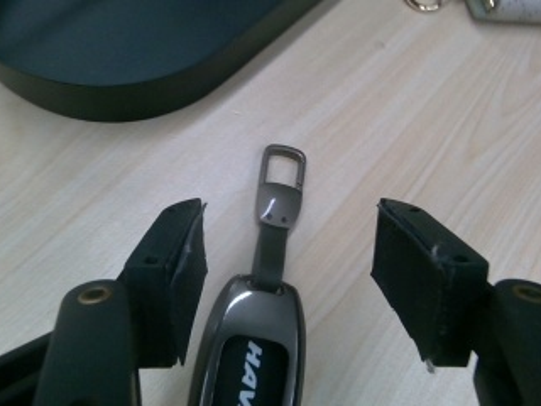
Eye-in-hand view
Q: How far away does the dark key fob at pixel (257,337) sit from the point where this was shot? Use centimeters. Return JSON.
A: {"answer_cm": 13.7}
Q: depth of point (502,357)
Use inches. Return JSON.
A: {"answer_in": 2.5}
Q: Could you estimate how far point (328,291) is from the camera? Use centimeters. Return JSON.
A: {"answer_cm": 16.7}
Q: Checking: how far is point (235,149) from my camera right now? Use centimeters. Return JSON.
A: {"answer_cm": 18.0}
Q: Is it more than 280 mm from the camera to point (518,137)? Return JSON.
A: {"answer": false}
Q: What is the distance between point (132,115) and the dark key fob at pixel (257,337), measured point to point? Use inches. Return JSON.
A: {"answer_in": 4.5}
